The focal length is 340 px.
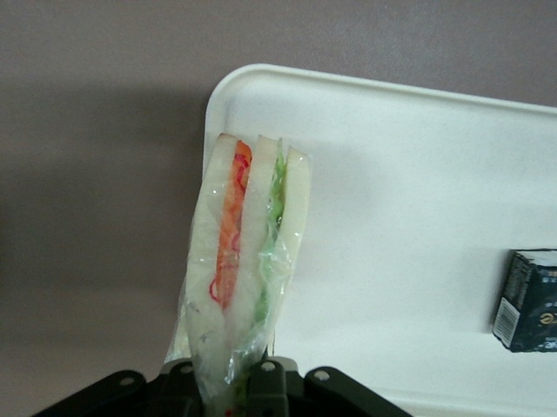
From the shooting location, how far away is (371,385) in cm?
29.8

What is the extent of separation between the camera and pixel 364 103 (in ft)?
0.716

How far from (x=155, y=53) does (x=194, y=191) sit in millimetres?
92

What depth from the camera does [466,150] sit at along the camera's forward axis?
228 mm

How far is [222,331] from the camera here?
121 mm

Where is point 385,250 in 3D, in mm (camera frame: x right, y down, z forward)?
(79, 28, 253)

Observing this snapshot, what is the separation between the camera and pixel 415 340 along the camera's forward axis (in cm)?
28.1

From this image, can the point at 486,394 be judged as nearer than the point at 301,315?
No

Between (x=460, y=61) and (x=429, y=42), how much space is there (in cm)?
2.4

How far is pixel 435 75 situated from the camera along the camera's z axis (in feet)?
0.697

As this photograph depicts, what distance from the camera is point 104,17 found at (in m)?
0.203

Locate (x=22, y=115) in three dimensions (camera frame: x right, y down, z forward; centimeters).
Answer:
(-17.2, -6.5, 22.3)

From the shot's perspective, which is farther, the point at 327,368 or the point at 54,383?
the point at 54,383

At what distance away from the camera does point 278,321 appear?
0.897 feet

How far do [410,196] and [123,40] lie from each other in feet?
0.703

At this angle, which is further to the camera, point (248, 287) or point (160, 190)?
point (160, 190)

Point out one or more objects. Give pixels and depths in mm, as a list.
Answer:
- sandwich [247,234]: 139 mm
- cream tray [417,173]: 233 mm

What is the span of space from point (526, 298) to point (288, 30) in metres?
0.243
